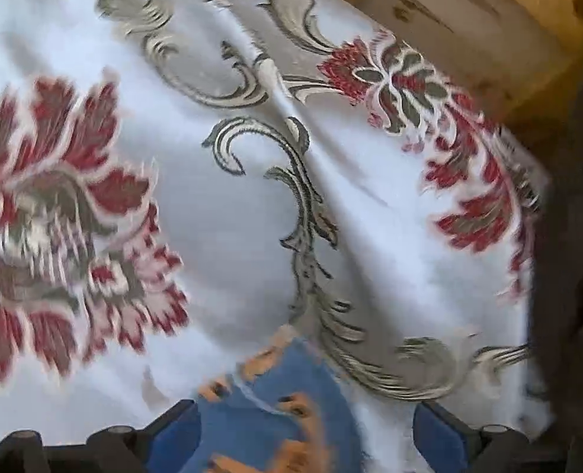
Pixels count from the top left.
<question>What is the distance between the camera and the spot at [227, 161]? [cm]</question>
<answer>21.4</answer>
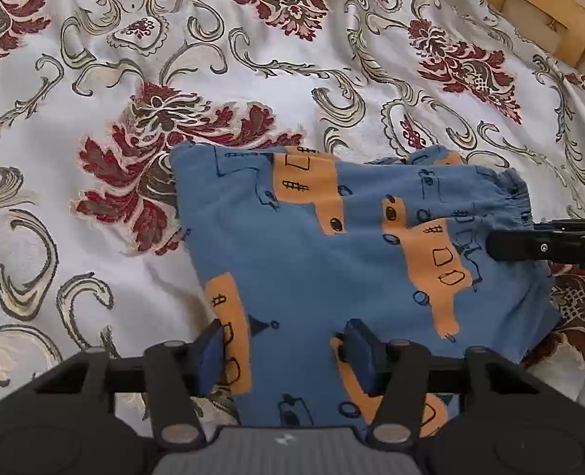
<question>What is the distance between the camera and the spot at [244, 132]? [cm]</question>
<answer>26.6</answer>
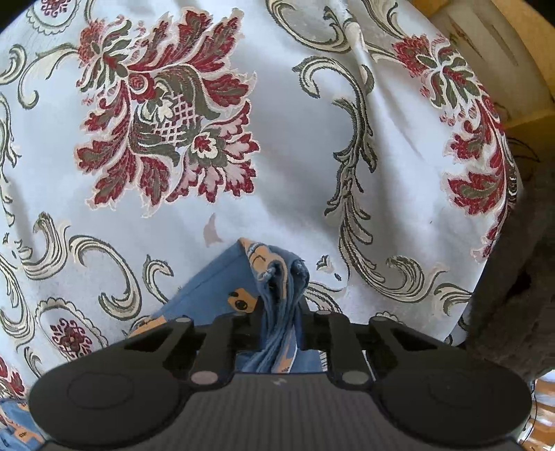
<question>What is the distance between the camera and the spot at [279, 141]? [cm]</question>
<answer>16.8</answer>
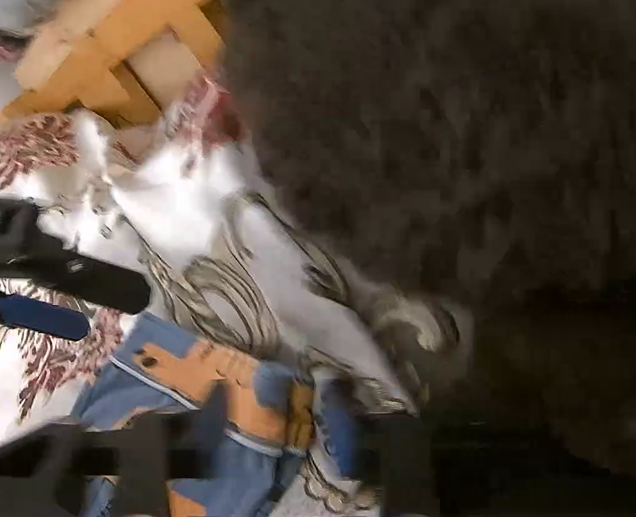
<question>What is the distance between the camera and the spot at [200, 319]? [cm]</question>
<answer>24.4</answer>
